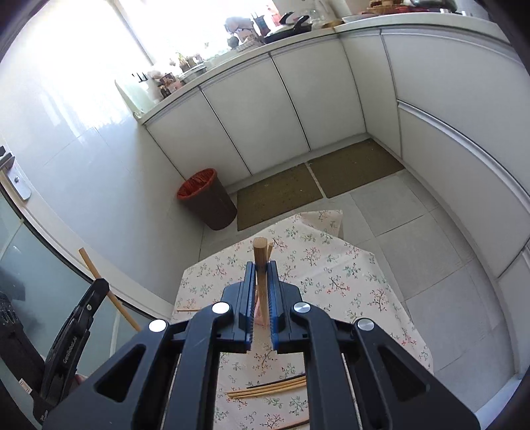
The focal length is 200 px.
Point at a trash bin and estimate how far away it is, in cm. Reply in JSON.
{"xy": [203, 193], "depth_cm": 101.0}
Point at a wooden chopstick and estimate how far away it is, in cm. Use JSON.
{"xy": [300, 378], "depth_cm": 32.0}
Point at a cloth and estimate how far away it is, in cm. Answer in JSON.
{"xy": [337, 277], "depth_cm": 45.3}
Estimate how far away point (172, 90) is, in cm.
122.4
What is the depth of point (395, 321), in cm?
31.7
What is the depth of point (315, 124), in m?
1.079
